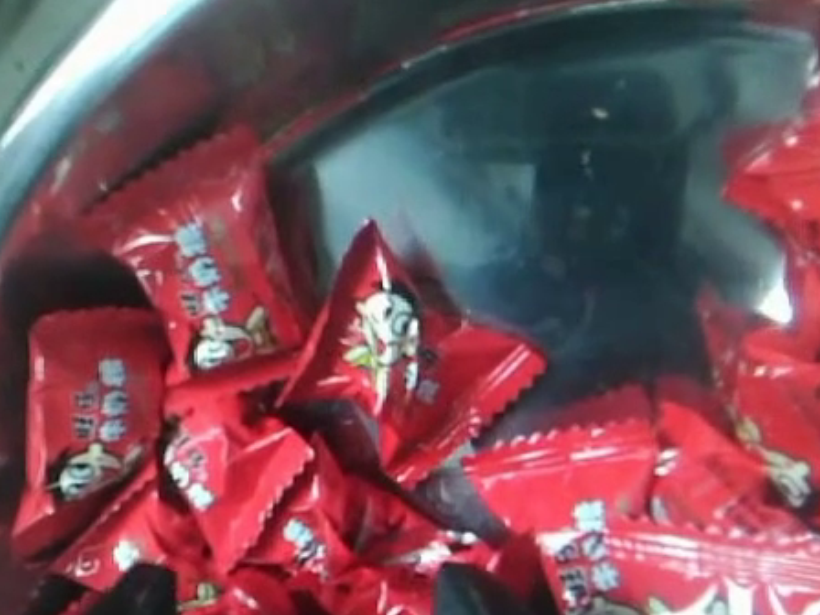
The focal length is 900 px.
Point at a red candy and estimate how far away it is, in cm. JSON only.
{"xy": [99, 359], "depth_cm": 14.3}
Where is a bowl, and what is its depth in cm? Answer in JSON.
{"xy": [535, 136], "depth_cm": 13.2}
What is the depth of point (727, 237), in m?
0.130
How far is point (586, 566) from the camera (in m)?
0.125
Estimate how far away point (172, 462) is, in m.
0.150
